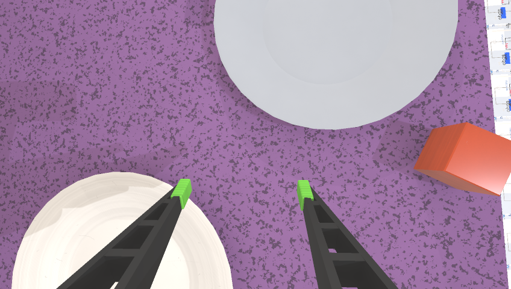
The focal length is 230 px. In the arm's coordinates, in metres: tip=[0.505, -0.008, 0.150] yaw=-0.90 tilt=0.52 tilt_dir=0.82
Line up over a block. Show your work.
Block: at (467, 158)
Where the gripper would land: (261, 172)
Offset right in the picture ≈ 0.175 m
Offset up in the picture ≈ 0.017 m
Picture right, in the arm's axes = (cos(yaw), sin(yaw)) = (cos(-0.90), sin(-0.90)) = (0.622, -0.783)
Picture up, in the arm's axes = (-sin(yaw), cos(yaw)) = (0.783, 0.622)
Move = offset right × picture right + offset up × picture up = 0.175 × (0.622, -0.783) + 0.017 × (0.783, 0.622) = (0.122, -0.126) m
Target = tip + move = (0.505, -0.008) + (0.122, -0.126) = (0.627, -0.134) m
Distance to move = √(0.122² + (-0.126)²) = 0.175 m
Already lined up (within 0.02 m)? 0.175 ≥ 0.02, so no
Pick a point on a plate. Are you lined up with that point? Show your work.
Plate: at (333, 55)
Where the gripper would land: (261, 172)
Offset right in the picture ≈ 0.079 m
Offset up in the picture ≈ 0.128 m
Picture right, in the arm's axes = (cos(yaw), sin(yaw)) = (cos(-0.90), sin(-0.90)) = (0.622, -0.783)
Picture up, in the arm's axes = (-sin(yaw), cos(yaw)) = (0.783, 0.622)
Move = offset right × picture right + offset up × picture up = 0.079 × (0.622, -0.783) + 0.128 × (0.783, 0.622) = (0.149, 0.018) m
Target = tip + move = (0.505, -0.008) + (0.149, 0.018) = (0.654, 0.010) m
Distance to move = √(0.149² + 0.018²) = 0.150 m
Lined up (within 0.02 m)? 0.150 ≥ 0.02, so no
